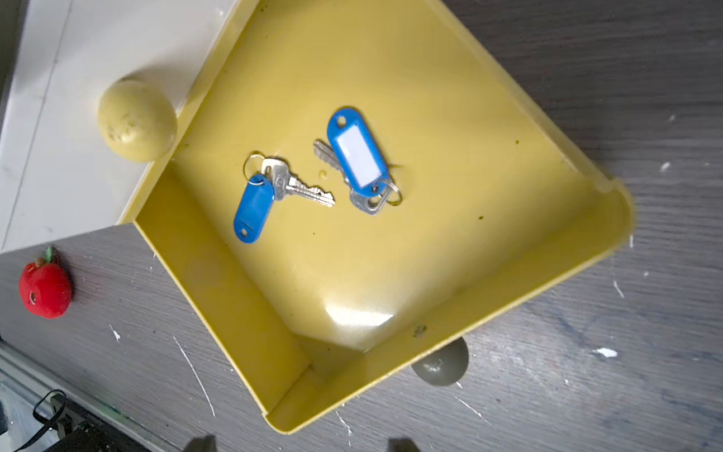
measured depth of point 315,38: 21.1 centimetres
point 21,45 vs point 651,238 nearer camera: point 21,45
Distance (point 651,238, point 379,111): 13.2 centimetres
point 544,439 depth (from camera): 21.2 centimetres
